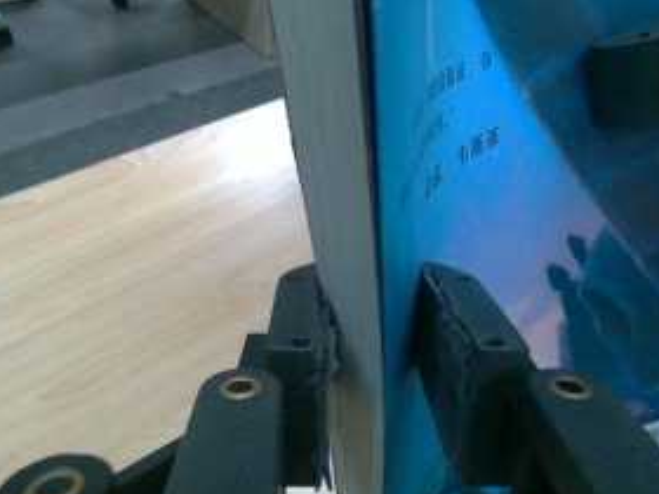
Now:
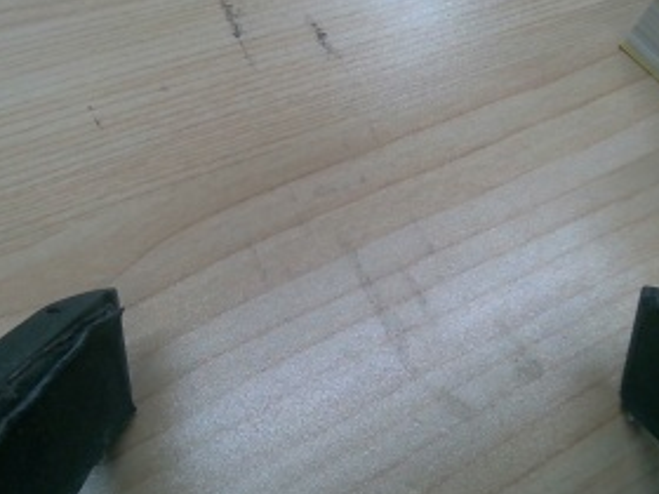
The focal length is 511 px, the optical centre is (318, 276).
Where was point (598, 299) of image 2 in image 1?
out of view
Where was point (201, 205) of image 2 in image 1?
out of view
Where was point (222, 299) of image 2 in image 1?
out of view
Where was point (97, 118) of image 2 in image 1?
out of view
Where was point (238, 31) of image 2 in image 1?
out of view
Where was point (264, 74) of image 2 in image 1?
out of view
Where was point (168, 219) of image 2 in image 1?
out of view
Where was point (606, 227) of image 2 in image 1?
out of view
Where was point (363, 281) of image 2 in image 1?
out of view
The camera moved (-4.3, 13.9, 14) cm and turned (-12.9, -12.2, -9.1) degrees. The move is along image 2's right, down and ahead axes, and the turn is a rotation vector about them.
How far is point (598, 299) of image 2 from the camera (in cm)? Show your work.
Match in image 1: out of view, so can't triangulate
Depth by eye: about 10.5 cm
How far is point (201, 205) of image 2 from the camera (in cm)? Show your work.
Match in image 1: out of view, so can't triangulate
Depth by eye: about 11.6 cm
